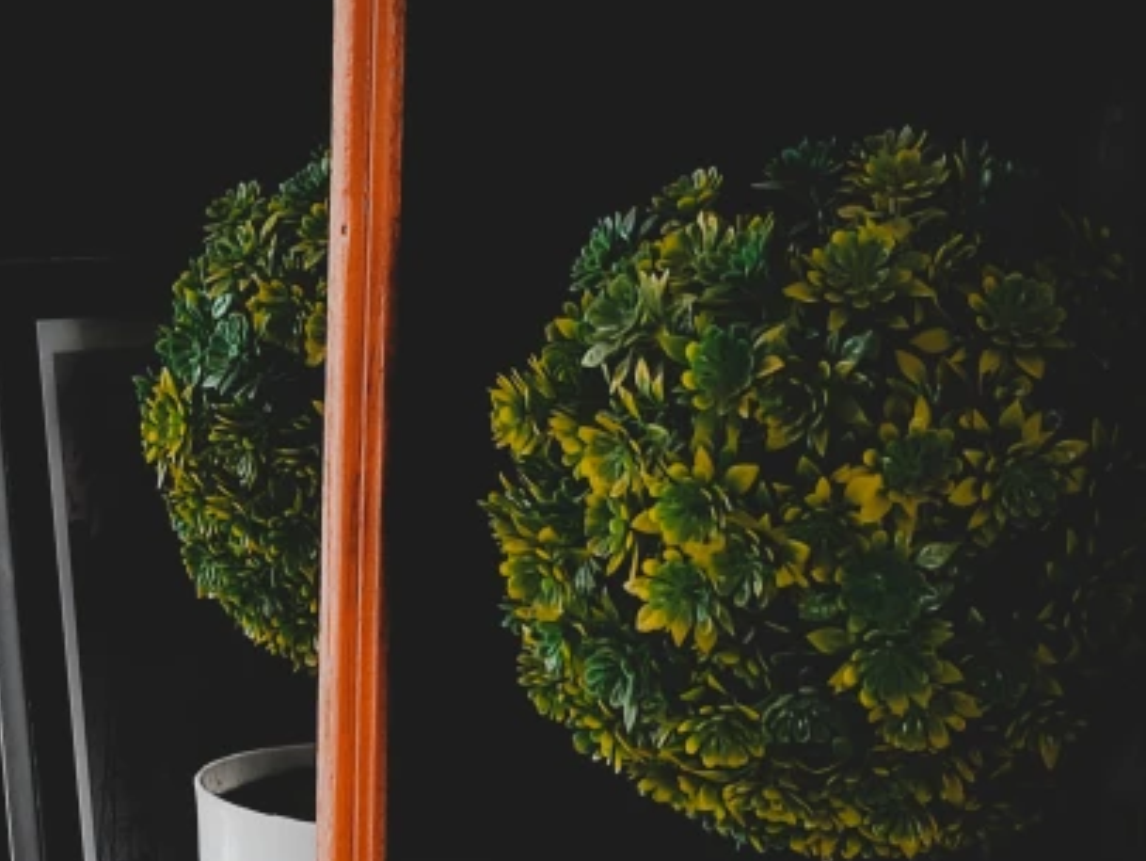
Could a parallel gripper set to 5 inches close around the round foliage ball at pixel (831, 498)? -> no
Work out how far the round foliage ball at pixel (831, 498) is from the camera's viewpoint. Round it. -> 31 inches
